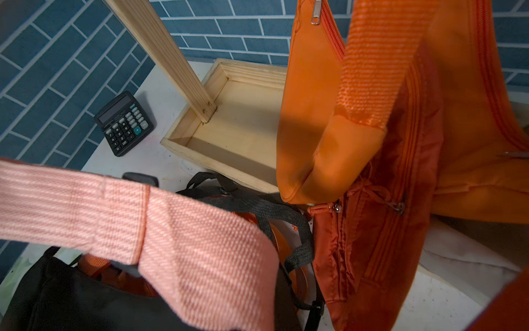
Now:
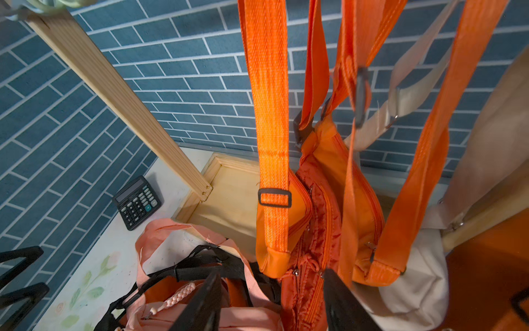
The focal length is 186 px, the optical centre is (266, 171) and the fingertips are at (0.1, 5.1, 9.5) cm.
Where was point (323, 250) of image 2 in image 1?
[398, 171]
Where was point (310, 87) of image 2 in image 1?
out of view
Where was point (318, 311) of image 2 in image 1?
[393, 260]
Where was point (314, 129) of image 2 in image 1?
out of view
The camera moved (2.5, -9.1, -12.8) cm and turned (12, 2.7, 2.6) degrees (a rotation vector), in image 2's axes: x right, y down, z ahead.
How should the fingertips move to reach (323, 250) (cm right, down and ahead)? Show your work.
Match in image 1: (398, 171)
Lens distortion: small
With the camera's turn undone = (398, 171) rotated by (-12, -2.7, -2.6) degrees = (388, 204)
Shift in x = 388 - 323 = 65 px
Pixels from centre = 388 - 266 = 122 px
Depth = (focal length · move right - pixels from centre · move ahead) / shift = (186 · 2.5 - 122 · (-12.8)) / 65 = (465 - (-1561.6)) / 65 = 2026.6 / 65 = 31.2 cm
Right of the camera ≈ 9.5 cm
Down from the camera ≈ 12.3 cm
Offset = (right, down, depth) - fingertips = (9.5, 12.3, 31.2) - (0.1, 5.1, 9.5) = (9.4, 7.2, 21.7) cm
Between the fingers? no
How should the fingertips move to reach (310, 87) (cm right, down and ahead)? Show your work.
Match in image 1: out of view, so can't triangulate
Depth ≈ 18.6 cm
Right of the camera ≈ 4.3 cm
Down from the camera ≈ -7.8 cm
Offset = (right, down, depth) - fingertips = (4.3, -7.8, 18.6) - (0.1, 5.1, 9.5) = (4.2, -12.9, 9.1) cm
Between the fingers? no
